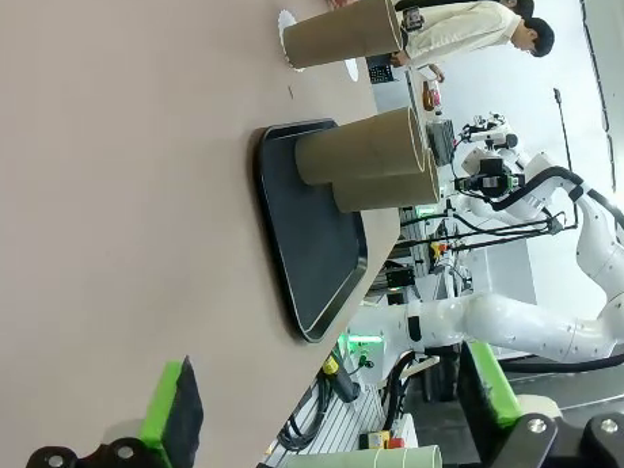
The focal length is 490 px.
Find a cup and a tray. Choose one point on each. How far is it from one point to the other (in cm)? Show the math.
Cup: pixel (361, 27), depth ≈ 63.4 cm
Tray: pixel (319, 248), depth ≈ 66.2 cm
Difference across the image ≈ 30.2 cm
Depth difference = 66.2 - 63.4 = 2.8 cm
Straight-line distance = √(difference across the image² + depth difference²) = √(30.2² + 2.8²) = 30.3 cm
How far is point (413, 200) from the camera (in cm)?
72.9
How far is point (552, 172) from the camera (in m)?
1.023
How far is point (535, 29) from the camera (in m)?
2.456
